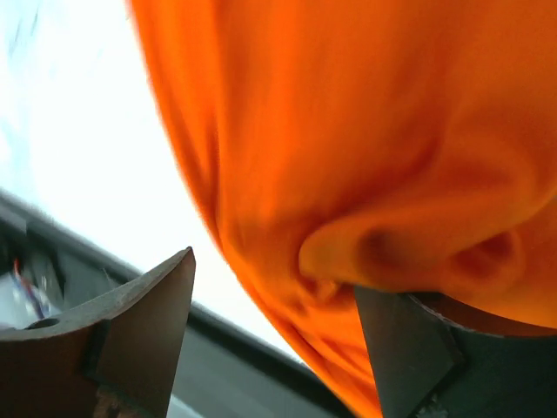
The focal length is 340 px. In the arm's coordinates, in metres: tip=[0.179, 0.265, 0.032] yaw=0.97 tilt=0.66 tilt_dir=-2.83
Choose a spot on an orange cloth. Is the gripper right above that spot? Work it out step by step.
Orange cloth: pixel (364, 141)
Going straight down, the gripper lands at: (278, 251)
Error right in the image ≈ 0.030 m
Error up in the image ≈ 0.052 m
Image right, in the arm's axes = (cos(yaw), sin(yaw)) = (cos(0.97), sin(0.97)) = (0.565, 0.825)
Image up, in the arm's axes = (-sin(yaw), cos(yaw)) = (-0.825, 0.565)
Move = error right × image right + error up × image up = 0.030 × (0.565, 0.825) + 0.052 × (-0.825, 0.565) = (-0.026, 0.054) m
Target = tip + move = (0.179, 0.265) + (-0.026, 0.054) = (0.153, 0.319) m
Length of the move = √((-0.026)² + 0.054²) = 0.060 m
Lined up (within 0.02 m)? 0.060 ≥ 0.02, so no
